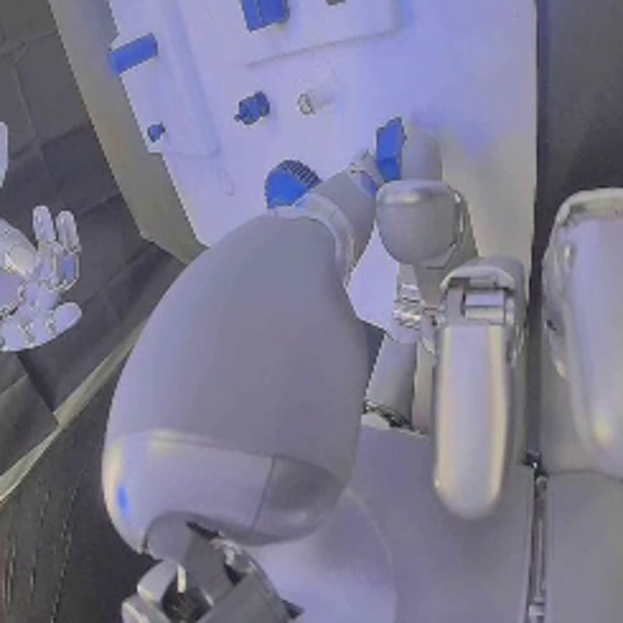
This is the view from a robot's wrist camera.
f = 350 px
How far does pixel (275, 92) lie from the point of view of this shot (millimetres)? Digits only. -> 182
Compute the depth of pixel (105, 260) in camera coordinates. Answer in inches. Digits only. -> 45.1
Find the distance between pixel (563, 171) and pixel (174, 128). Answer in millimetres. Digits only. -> 288
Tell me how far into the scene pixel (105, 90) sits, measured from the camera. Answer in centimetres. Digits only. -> 41.8
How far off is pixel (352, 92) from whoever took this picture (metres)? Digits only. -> 0.146
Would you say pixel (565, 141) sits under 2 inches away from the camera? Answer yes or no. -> No
